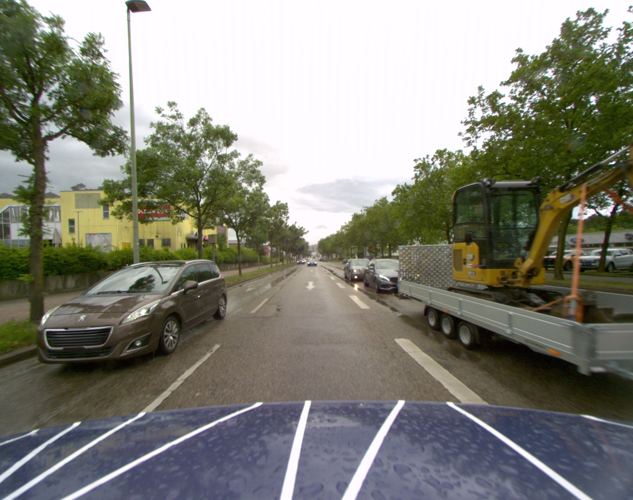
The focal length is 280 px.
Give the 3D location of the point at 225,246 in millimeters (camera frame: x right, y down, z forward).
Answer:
(-13759, -426, 40908)

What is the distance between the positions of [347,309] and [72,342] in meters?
6.76

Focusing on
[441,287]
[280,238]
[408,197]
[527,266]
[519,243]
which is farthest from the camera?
[280,238]

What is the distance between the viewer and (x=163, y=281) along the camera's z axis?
23.9 ft

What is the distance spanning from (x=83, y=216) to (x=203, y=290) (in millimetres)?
45920

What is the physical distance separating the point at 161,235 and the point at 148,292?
43.2m

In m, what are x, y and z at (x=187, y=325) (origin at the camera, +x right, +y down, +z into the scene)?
(-2.48, 1.45, 5.14)

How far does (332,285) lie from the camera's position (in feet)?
55.9

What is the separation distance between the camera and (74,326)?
3766 millimetres

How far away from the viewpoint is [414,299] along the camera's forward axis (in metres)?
6.31

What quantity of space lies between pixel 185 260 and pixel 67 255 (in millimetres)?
11895

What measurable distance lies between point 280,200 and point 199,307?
113 ft

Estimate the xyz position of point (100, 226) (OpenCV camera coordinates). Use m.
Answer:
(-31.50, -3.32, 39.42)

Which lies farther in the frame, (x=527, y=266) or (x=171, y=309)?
(x=171, y=309)

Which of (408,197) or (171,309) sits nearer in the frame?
(171,309)

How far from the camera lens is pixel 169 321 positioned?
4596 millimetres

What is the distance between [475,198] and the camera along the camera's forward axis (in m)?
5.65

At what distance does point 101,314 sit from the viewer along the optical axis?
4.02 meters

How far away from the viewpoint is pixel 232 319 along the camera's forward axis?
7.92 meters

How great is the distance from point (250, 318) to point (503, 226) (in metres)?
6.51

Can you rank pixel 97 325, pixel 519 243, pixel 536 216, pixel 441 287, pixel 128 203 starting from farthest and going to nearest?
pixel 128 203, pixel 441 287, pixel 519 243, pixel 536 216, pixel 97 325

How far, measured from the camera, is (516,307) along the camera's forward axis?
15.3 feet
